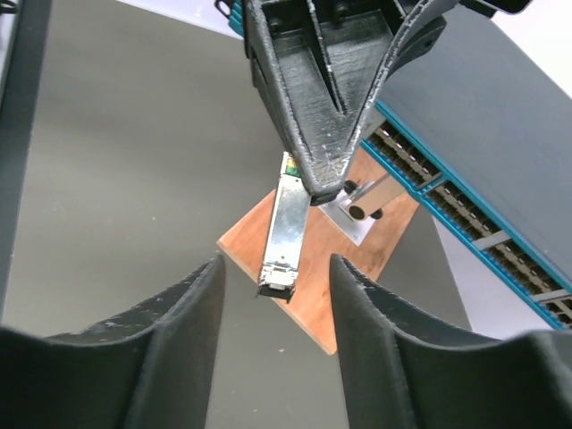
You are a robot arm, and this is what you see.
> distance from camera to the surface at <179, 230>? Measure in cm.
46.0 cm
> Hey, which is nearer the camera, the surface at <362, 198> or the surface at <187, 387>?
the surface at <187, 387>
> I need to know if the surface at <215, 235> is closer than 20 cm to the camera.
no
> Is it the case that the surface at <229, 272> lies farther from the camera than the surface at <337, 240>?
no
